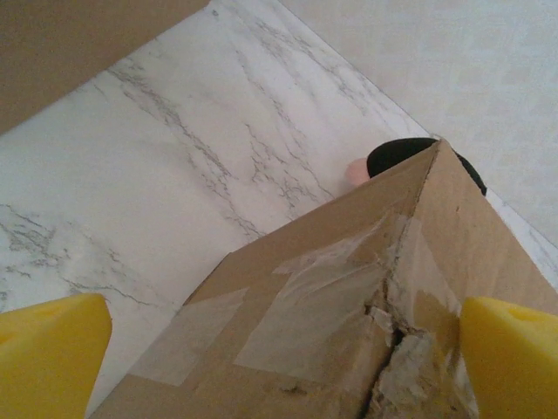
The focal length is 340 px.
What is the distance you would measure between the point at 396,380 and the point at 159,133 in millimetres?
218

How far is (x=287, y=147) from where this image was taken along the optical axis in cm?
30.8

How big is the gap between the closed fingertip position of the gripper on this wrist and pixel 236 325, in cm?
3.1

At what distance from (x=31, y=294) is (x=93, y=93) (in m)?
0.128

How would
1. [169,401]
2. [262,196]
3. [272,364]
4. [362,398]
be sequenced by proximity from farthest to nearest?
[262,196]
[169,401]
[272,364]
[362,398]

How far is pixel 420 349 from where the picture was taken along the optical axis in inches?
3.00

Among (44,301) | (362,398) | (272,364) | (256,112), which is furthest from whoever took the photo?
(256,112)

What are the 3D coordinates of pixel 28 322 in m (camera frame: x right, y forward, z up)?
(-0.055, 0.074, -0.025)

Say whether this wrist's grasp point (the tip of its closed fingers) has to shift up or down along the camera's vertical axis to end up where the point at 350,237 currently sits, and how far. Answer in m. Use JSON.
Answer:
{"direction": "up", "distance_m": 0.020}

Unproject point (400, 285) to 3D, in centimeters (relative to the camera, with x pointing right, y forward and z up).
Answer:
(2.8, 7.9, -1.8)

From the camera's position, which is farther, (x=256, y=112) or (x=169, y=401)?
(x=256, y=112)

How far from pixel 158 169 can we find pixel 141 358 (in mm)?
116

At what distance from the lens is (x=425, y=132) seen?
0.477 meters

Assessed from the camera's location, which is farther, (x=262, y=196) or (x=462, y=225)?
(x=262, y=196)

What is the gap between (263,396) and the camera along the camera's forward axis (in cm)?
7.8

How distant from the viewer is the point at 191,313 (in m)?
0.175

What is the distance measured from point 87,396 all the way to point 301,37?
1.259 feet

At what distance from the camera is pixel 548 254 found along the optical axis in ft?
1.981

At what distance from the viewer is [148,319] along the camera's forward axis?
195 mm

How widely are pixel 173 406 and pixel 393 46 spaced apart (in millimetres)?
412

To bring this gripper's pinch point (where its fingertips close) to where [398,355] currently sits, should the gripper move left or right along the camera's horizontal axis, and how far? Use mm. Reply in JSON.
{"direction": "right", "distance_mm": 24}

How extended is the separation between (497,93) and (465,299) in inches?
16.22

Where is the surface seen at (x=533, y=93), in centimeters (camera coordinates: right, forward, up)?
(30.0, 39.7, 13.4)

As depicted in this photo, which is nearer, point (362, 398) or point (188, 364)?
point (362, 398)

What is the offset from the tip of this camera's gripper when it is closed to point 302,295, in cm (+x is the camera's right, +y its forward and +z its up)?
(0.6, 0.6, 0.4)

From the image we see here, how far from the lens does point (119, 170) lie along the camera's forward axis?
0.702ft

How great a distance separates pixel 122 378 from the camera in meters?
0.178
